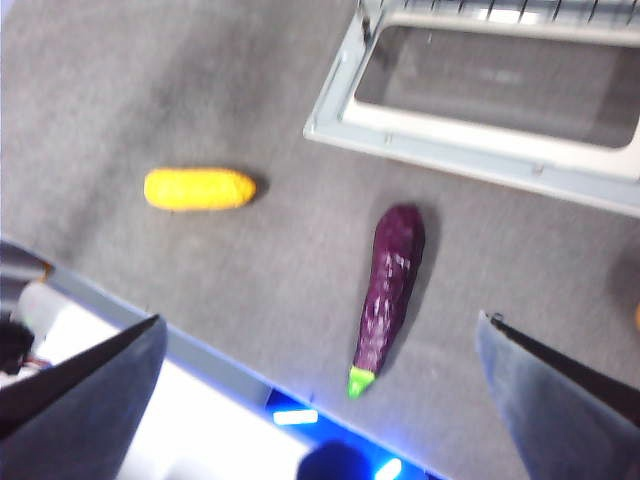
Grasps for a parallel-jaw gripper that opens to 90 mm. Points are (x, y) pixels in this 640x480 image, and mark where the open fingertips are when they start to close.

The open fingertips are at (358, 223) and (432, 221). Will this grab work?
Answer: No

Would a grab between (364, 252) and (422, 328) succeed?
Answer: Yes

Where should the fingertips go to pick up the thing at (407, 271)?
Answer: [[361, 296], [423, 309]]

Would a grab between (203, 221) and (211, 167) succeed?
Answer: Yes

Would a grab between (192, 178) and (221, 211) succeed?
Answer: No

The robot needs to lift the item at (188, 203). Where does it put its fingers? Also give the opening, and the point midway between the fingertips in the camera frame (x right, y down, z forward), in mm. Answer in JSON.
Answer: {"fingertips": [[201, 221], [211, 168]], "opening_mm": 60, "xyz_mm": [-131, -48, 488]}

